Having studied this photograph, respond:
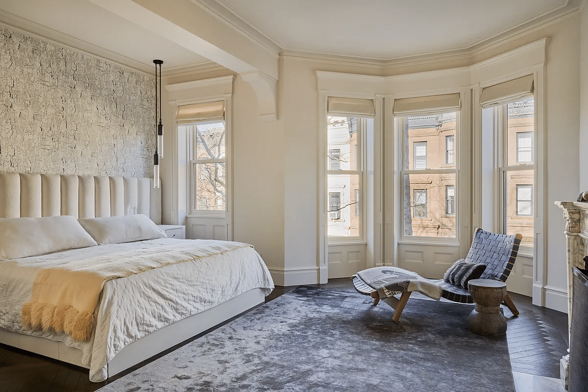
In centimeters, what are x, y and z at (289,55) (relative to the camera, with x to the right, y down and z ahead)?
(-5, -176, 502)

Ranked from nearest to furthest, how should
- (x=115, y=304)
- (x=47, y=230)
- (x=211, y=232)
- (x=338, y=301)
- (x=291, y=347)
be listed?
1. (x=115, y=304)
2. (x=291, y=347)
3. (x=47, y=230)
4. (x=338, y=301)
5. (x=211, y=232)

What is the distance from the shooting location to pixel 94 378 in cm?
250

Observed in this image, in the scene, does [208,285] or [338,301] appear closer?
[208,285]

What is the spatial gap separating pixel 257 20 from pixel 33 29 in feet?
7.46

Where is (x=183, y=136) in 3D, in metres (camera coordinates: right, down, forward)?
(-1.60, -0.86, 5.79)

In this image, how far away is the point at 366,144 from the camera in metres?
5.46

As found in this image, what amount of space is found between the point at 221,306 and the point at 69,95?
2939mm

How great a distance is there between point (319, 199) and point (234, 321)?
6.71 feet

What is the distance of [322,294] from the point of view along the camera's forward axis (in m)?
4.60

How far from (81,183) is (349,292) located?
3.30m

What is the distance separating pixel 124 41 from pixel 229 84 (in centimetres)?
135

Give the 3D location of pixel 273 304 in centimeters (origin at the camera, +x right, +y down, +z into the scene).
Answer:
(-21, 115, 422)

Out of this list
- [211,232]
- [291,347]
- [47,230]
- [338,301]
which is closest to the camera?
[291,347]

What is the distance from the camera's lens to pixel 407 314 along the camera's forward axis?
3.89 metres

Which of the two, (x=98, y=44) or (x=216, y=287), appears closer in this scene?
(x=216, y=287)

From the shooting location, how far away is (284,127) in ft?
16.4

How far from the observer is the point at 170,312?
305 cm

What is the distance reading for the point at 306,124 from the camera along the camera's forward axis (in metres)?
5.12

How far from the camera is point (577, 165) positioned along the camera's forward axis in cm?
391

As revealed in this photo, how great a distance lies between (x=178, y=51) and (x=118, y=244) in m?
2.45

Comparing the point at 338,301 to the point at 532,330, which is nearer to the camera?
the point at 532,330

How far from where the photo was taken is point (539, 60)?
13.8 feet
